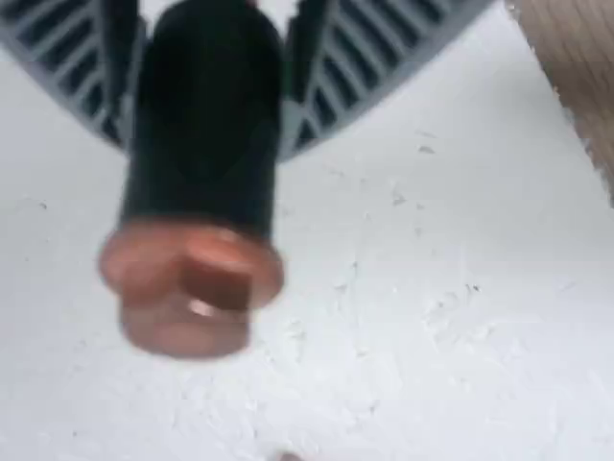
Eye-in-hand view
Question: Where along the depth axis is the spot at pixel [180, 21], counting from the camera, in cm? Answer in a sentence.
Answer: From the viewpoint of this photo, the spot at pixel [180, 21] is 11.4 centimeters away.

Question: I want to know how far the black sleeve at [203, 115] is from the camera. Give it in cm. Answer in a sentence.
Answer: Looking through the camera, the black sleeve at [203, 115] is about 10.2 centimeters away.

Question: How much distance separates the camera from the spot at pixel [230, 106], in cm? Answer in a sentence.
Answer: From where the picture was taken, the spot at pixel [230, 106] is about 10.5 centimeters away.

Question: Give me the direct distance from the black sleeve at [203, 115] to the spot at pixel [180, 21]. Give it in cm. Answer in a sentence.
Answer: The distance separating the black sleeve at [203, 115] and the spot at pixel [180, 21] is roughly 3.1 centimeters.

Question: what is distance of the spot at pixel [204, 54] to the camera
Give it in cm. Answer in a sentence.
Answer: The estimated depth of the spot at pixel [204, 54] from the camera is 10.9 centimeters.

Question: Is the separation between the spot at pixel [195, 93] and the camera under 6.5 centimeters?
Answer: no

Question: If I'm looking through this camera, how far away is the spot at pixel [174, 124], in cm? Answer in a sentence.
Answer: From where the picture was taken, the spot at pixel [174, 124] is about 10.2 centimeters away.

Question: What depth does the camera see the spot at pixel [160, 126] at, in cm? Answer in a sentence.
Answer: The spot at pixel [160, 126] lies at roughly 10.3 centimeters from the camera.

